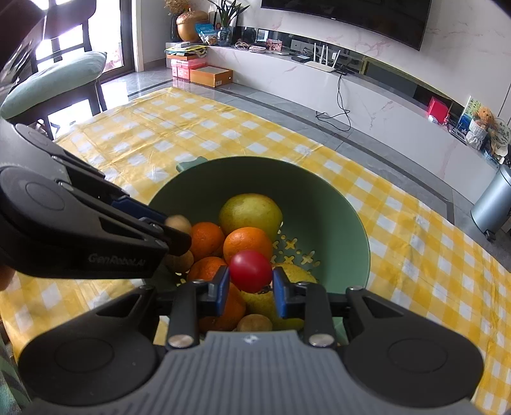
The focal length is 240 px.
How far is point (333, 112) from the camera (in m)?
1.443
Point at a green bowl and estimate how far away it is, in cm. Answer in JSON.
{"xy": [323, 237], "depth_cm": 25.1}
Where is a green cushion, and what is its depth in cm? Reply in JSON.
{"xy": [70, 74], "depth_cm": 53.3}
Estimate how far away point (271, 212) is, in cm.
23.6
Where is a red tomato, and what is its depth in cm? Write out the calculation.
Pixel: (251, 271)
Endpoints: (250, 250), (250, 292)
Span in the image = 292 − 250 = 42 px
Real span ≈ 2.6 cm
Distance = focal length × real span ÷ span in the image = 240 × 2.6 ÷ 42 = 14.9 cm
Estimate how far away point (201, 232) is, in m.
0.229
